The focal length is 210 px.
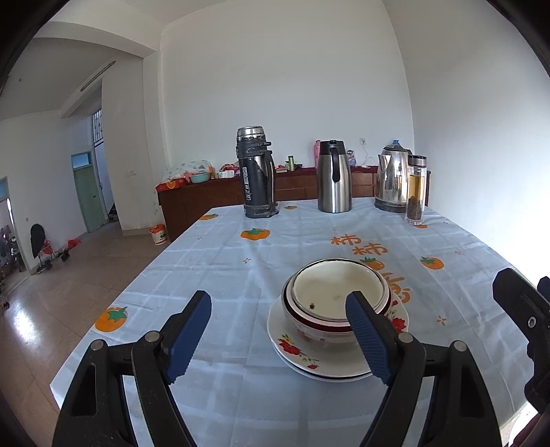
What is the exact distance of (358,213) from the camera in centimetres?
70.5

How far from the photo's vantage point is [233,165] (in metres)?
2.67

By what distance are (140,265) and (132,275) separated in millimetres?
261

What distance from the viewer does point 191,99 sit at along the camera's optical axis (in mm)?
2426

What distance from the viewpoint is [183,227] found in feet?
9.11

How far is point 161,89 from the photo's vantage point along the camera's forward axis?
234.9cm

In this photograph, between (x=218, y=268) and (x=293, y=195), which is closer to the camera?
(x=218, y=268)

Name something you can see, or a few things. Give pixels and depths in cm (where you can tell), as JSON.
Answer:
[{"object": "steel jug", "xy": [333, 177], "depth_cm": 65.4}, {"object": "tablecloth", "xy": [241, 275], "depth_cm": 42.6}, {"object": "glass tea bottle", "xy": [416, 189]}, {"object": "dark flask", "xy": [256, 174], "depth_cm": 70.4}, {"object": "kettle", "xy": [392, 181], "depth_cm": 67.8}, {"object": "bowls", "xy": [339, 299], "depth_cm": 26.6}]

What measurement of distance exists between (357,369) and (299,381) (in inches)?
2.80

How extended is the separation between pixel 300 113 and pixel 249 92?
762mm

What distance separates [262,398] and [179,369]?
170 millimetres

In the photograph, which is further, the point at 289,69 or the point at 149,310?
the point at 289,69

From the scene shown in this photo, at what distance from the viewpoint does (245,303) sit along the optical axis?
34.4 centimetres

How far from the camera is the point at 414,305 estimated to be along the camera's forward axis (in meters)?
0.28

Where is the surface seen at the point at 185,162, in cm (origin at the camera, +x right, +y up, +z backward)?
(-136.0, 109.5, -278.3)

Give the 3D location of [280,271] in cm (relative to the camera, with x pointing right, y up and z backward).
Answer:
(0.7, -7.0, -42.3)

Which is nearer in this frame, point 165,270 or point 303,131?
point 165,270

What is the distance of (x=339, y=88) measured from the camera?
7.155 ft
